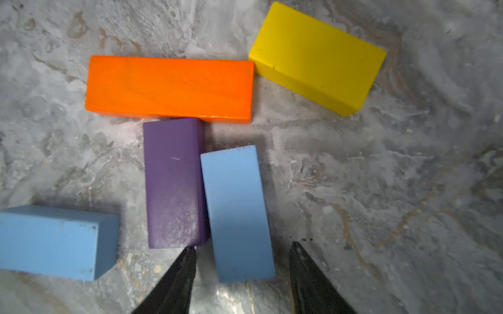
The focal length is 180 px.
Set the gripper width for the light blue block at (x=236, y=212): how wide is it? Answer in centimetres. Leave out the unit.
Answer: 2.8
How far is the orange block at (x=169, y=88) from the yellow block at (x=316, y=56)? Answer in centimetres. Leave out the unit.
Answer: 7.6
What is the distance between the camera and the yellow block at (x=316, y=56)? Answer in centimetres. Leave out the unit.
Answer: 8.7
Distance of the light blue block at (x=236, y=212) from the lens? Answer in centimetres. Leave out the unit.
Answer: 8.5
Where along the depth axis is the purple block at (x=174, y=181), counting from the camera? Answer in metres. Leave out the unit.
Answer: 0.088
